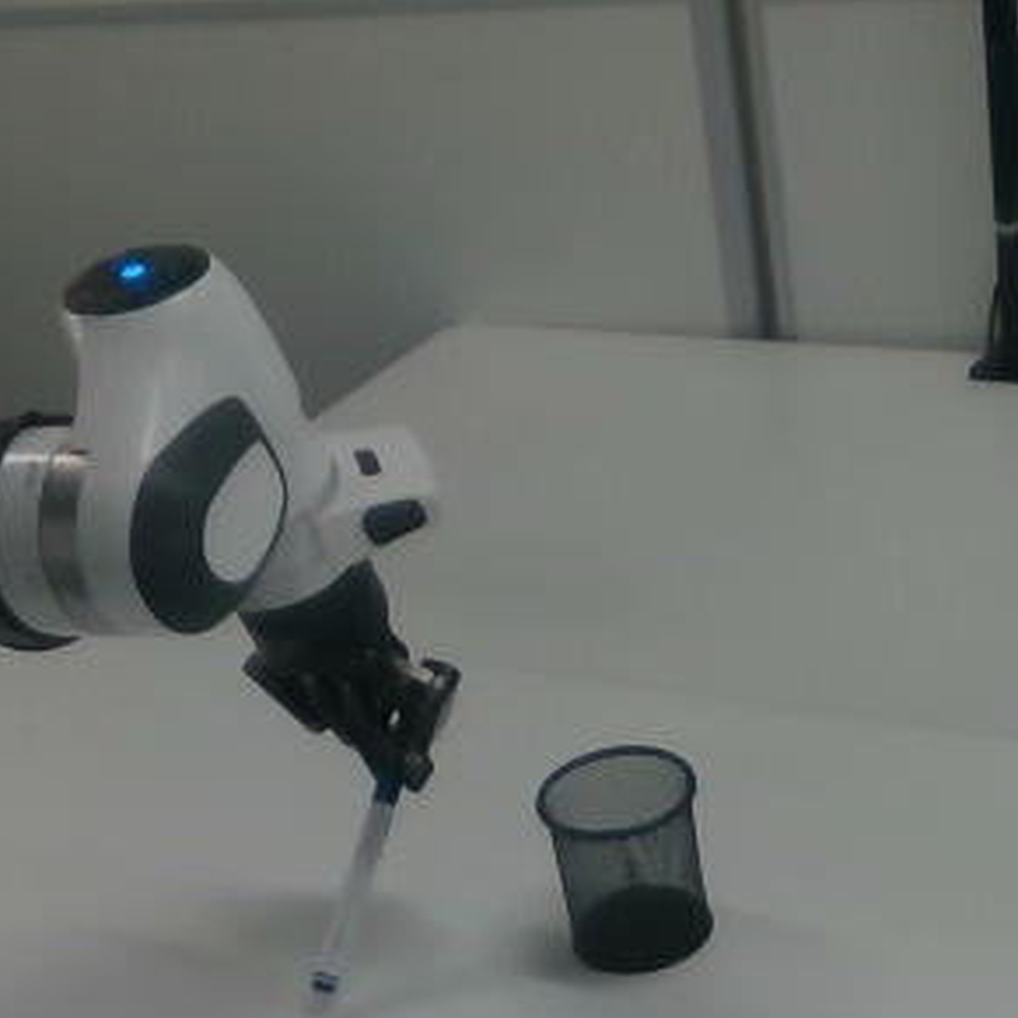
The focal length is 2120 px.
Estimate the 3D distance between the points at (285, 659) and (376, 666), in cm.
4.9
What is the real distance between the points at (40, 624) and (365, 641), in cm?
19.4
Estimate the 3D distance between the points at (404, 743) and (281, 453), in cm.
22.0
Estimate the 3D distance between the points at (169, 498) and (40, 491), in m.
0.060
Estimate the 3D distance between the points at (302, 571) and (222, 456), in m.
0.118
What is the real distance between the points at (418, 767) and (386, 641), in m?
0.102
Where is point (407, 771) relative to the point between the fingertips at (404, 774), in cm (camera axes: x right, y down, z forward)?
0.6, -0.2, -2.5
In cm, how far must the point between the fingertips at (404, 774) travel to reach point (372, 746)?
2.8
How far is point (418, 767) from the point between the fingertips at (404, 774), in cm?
3.0
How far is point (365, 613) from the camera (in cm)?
111.4
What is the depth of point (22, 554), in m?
0.943
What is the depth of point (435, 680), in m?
1.142
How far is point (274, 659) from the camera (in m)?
1.119
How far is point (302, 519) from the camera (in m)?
1.045
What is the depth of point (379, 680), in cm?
114.4
